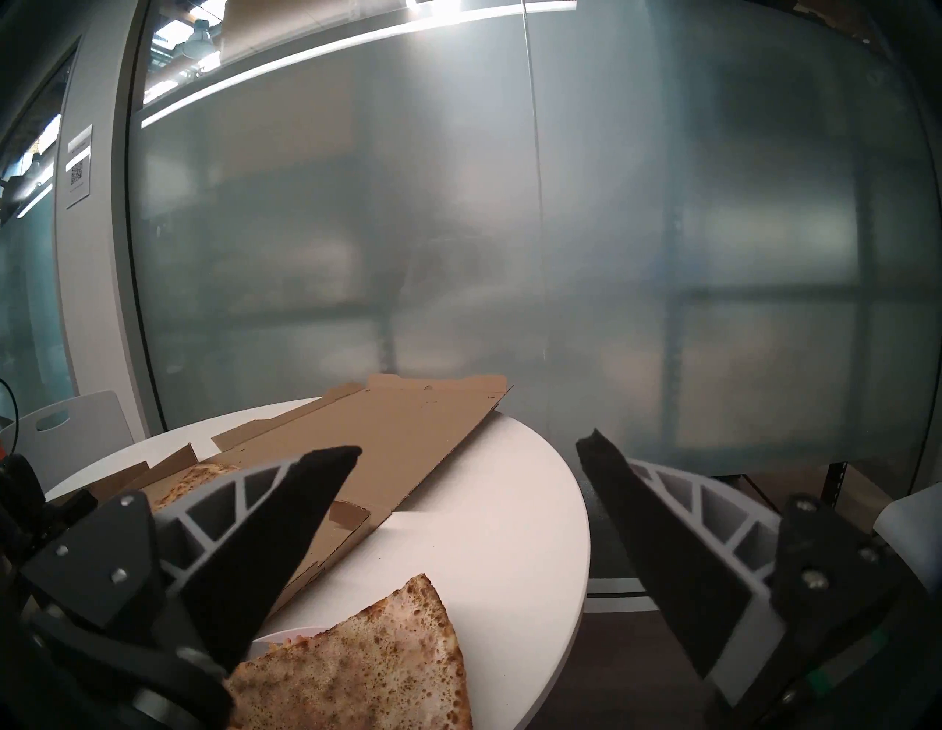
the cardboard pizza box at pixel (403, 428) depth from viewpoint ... 649 millimeters
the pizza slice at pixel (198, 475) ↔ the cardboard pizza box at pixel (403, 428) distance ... 337 millimeters
